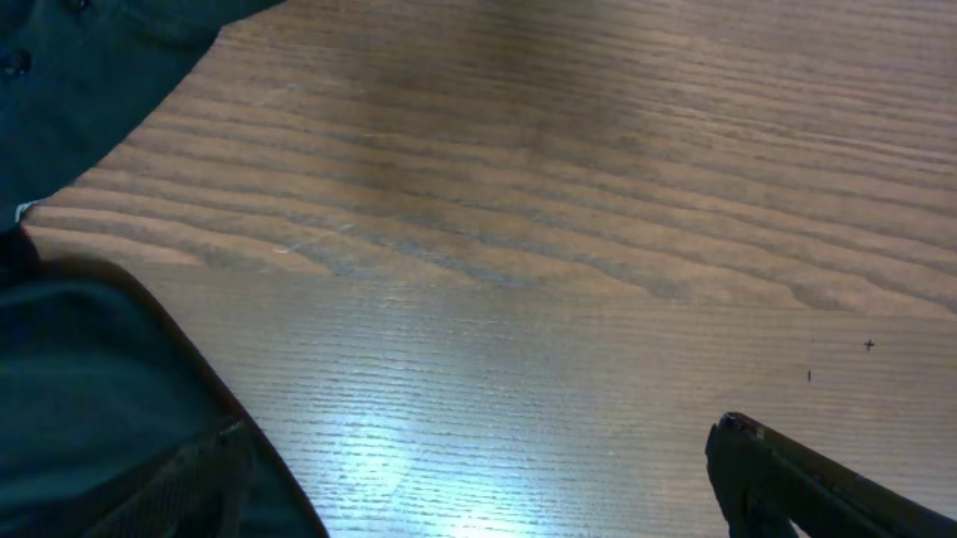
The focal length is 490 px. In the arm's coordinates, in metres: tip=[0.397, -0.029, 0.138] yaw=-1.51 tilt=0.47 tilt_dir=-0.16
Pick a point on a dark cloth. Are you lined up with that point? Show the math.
Dark cloth: pixel (97, 54)
Spot straight below the gripper: (446, 336)
Offset right in the picture ~ -0.156 m
Offset up in the picture ~ 0.127 m
Picture right, in the arm's axes = (cos(yaw), sin(yaw)) = (cos(-1.51), sin(-1.51)) = (0.061, -0.998)
Picture up, in the arm's axes = (-sin(yaw), cos(yaw)) = (0.998, 0.061)
Move = offset right * picture right + offset up * picture up = -0.156 * (0.061, -0.998) + 0.127 * (0.998, 0.061) = (0.117, 0.163) m
Goal = tip + move = (0.397, -0.029) + (0.117, 0.163) = (0.514, 0.134) m
Length of the move = sqrt(0.117**2 + 0.163**2) = 0.201 m
Lined up (within 0.02 m)? 0.201 >= 0.02, so no
